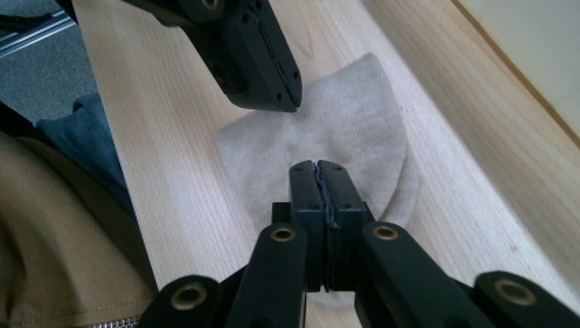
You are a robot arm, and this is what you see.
How far does the camera sit from the cloth at (342, 137)? Give it in centimeters. Leave out the unit.
14.4
is the spot at (309, 190) further away than 12 centimetres from cam
No.
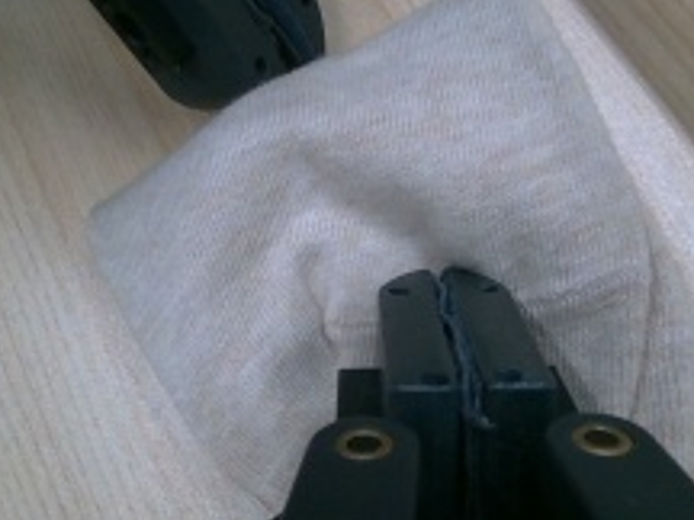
How far does the camera sit from the fabric at (406, 197)? Give it in centimeters. Leave out the unit.
9.1
is the spot at (255, 33) further away than 9 centimetres from cam
Yes.
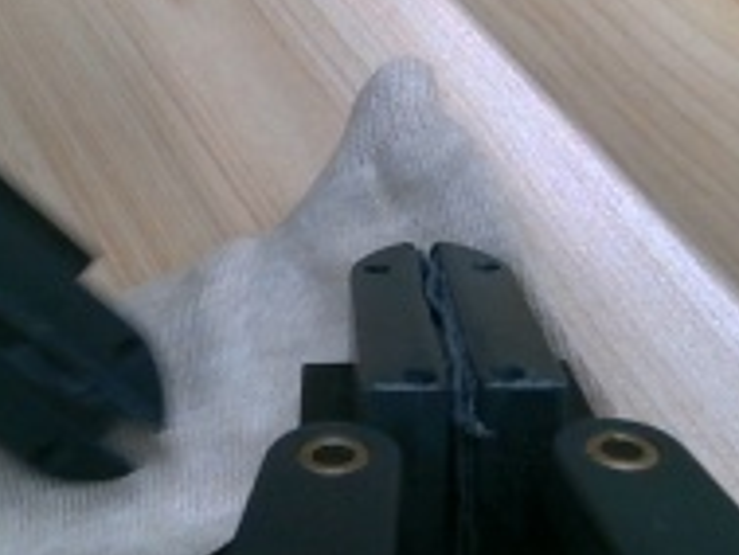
How far does the camera sit from the spot at (37, 1)? Give it in centimeters. Leave out the unit.
18.4
is the spot at (21, 224) further away than 20 centimetres from cam
No.
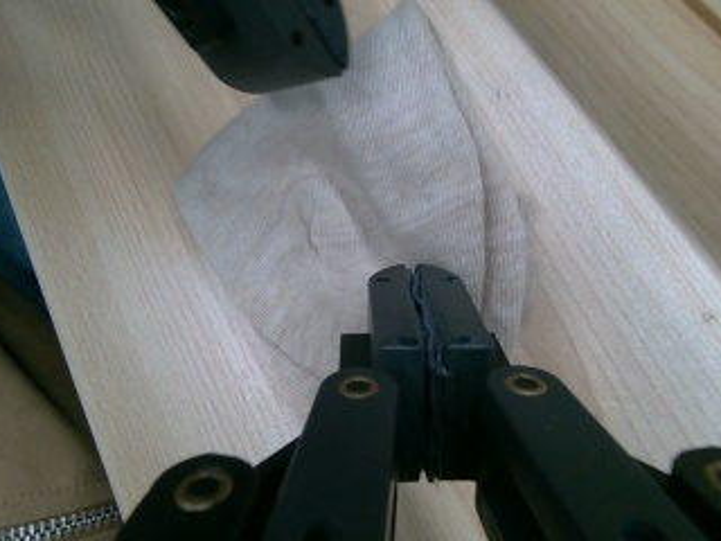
How far does the camera sit from the cloth at (366, 213)? Give it in centimeters. Leave out the unit.
14.0
is the spot at (449, 474) further away than 10 centimetres from cam
No.
